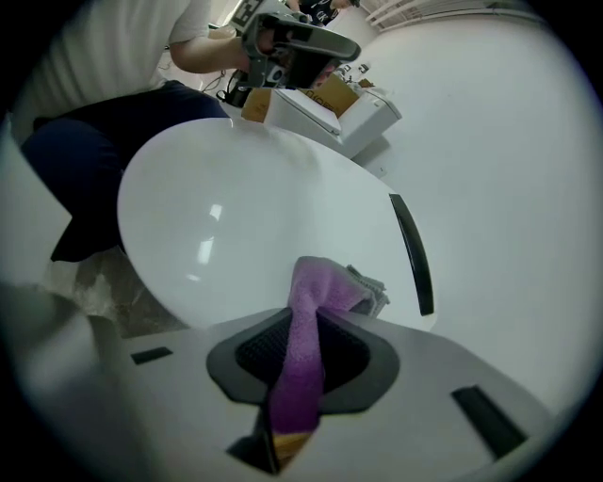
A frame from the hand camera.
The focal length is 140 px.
Please compare the spot at pixel (307, 237) and the purple cloth seen at (310, 321) and say which is nearer to the camera.
the purple cloth seen at (310, 321)

Out of the spot at pixel (246, 220) and the spot at pixel (285, 140), which one is the farther away?
The spot at pixel (285, 140), it's more distant.

Find the distance between the spot at pixel (285, 140) and the purple cloth seen at (310, 321).
About 26.2 cm, straight-line.

Please tell me the depth of the spot at pixel (174, 278) as seen from the camera.
Approximately 8.1 cm.

Along the viewing direction, how far away is the spot at pixel (415, 229)?
28.3 cm, roughly.

Estimate how far from the lens the spot at pixel (281, 216) is.
Estimated at 15.0 cm.

What's the distance from my viewpoint to the spot at pixel (273, 151)?
I'd estimate 18.9 cm.

